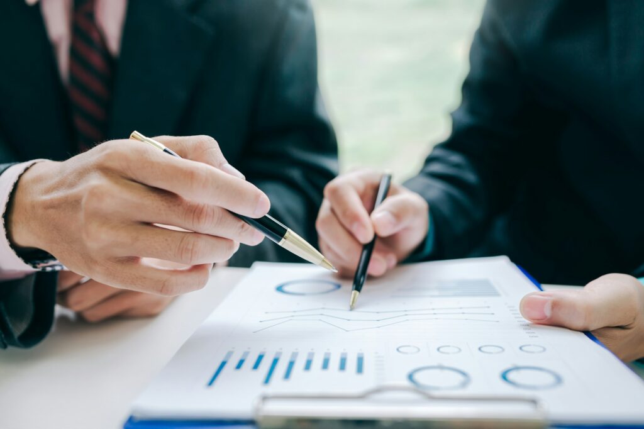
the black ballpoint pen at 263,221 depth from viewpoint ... 0.351 meters
